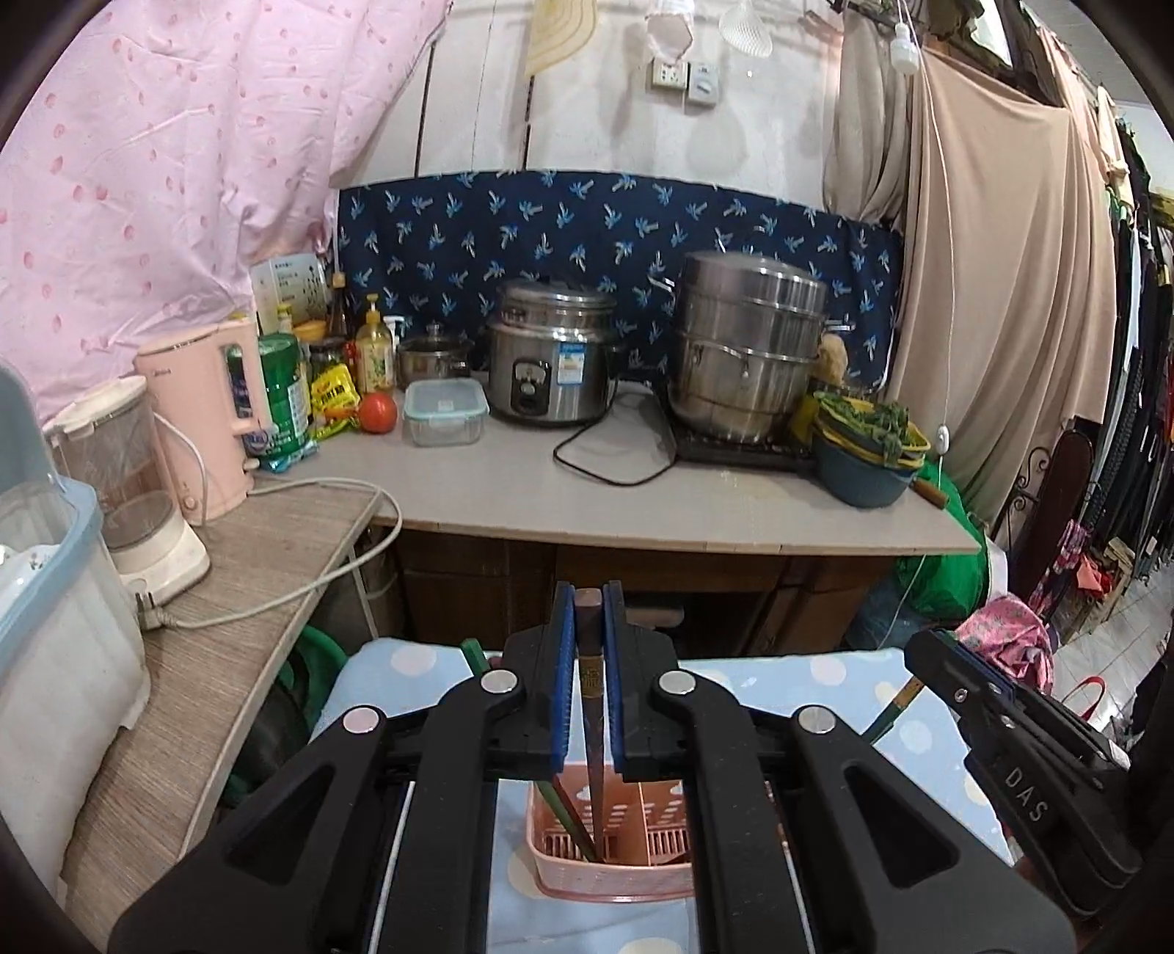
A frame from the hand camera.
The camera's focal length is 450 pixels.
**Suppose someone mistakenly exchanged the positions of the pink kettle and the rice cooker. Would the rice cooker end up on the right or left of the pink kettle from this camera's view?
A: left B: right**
A: left

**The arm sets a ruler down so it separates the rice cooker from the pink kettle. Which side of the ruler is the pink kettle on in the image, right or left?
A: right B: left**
B: left

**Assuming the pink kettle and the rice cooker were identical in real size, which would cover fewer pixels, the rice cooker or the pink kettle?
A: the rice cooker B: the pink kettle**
A: the rice cooker

